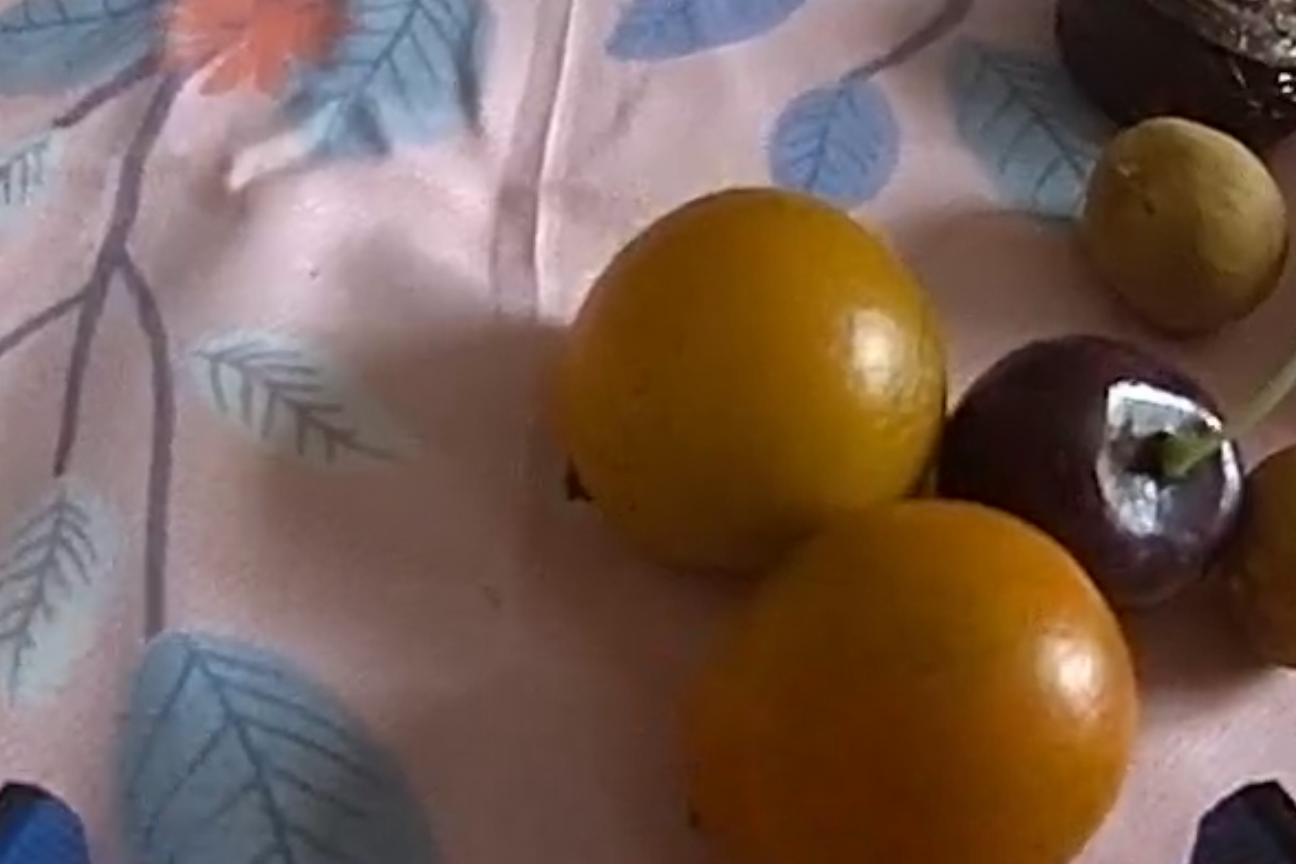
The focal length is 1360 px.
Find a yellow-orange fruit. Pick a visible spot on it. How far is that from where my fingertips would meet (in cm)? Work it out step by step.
Where the fingertips would meet: at (630, 757), depth: about 13.1 cm
Yellow-orange fruit: at (757, 375), depth: about 11.5 cm
Ahead = object depth - fingertip depth = 11.5 - 13.1 = -1.6 cm
Right of the fingertips: about 1.1 cm
Down from the fingertips: about -3.7 cm
Straight-line distance = sqrt(ahead^2 + right^2 + down^2) = sqrt((-1.6)^2 + 1.1^2 + (-3.7)^2) = 4.2 cm
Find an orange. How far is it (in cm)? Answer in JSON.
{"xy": [906, 710], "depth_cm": 9.7}
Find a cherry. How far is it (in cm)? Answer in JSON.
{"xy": [1098, 466], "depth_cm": 11.9}
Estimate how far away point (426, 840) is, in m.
0.118
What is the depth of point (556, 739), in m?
0.124
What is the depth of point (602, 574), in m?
0.134
